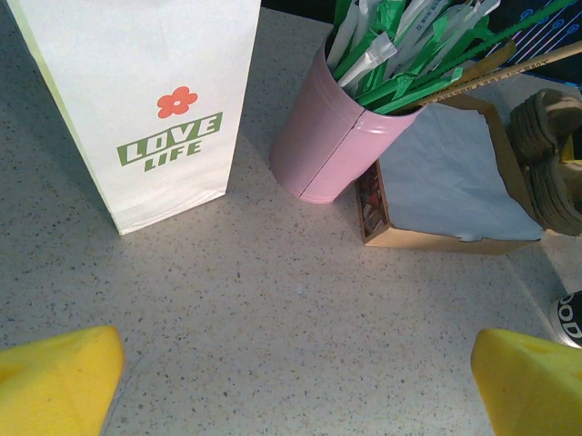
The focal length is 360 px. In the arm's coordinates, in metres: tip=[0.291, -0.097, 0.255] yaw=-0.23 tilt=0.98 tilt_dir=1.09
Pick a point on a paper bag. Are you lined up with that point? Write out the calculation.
Paper bag: at (144, 76)
Where the gripper would land if lowered vertically: (200, 378)
Gap right in the picture ≈ -0.064 m
Gap up in the picture ≈ 0.133 m
Picture right, in the arm's axes = (cos(yaw), sin(yaw)) = (cos(-0.23), sin(-0.23)) = (0.974, -0.228)
Picture up, in the arm's axes = (-sin(yaw), cos(yaw)) = (0.228, 0.974)
Move = gap right × picture right + gap up × picture up = -0.064 × (0.974, -0.228) + 0.133 × (0.228, 0.974) = (-0.032, 0.144) m
Target = tip + move = (0.291, -0.097) + (-0.032, 0.144) = (0.259, 0.047) m
Length of the move = √((-0.032)² + 0.144²) = 0.148 m
Lined up (within 0.02 m)? 0.148 ≥ 0.02, so no
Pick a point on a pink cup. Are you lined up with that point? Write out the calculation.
Pink cup: at (332, 140)
Where the gripper would land if lowered vertically: (200, 378)
Gap right in the picture ≈ 0.078 m
Gap up in the picture ≈ 0.188 m
Picture right, in the arm's axes = (cos(yaw), sin(yaw)) = (cos(-0.23), sin(-0.23)) = (0.974, -0.228)
Picture up, in the arm's axes = (-sin(yaw), cos(yaw)) = (0.228, 0.974)
Move = gap right × picture right + gap up × picture up = 0.078 × (0.974, -0.228) + 0.188 × (0.228, 0.974) = (0.119, 0.165) m
Target = tip + move = (0.291, -0.097) + (0.119, 0.165) = (0.410, 0.068) m
Length of the move = √(0.119² + 0.165²) = 0.203 m
Lined up (within 0.02 m)? 0.203 ≥ 0.02, so no
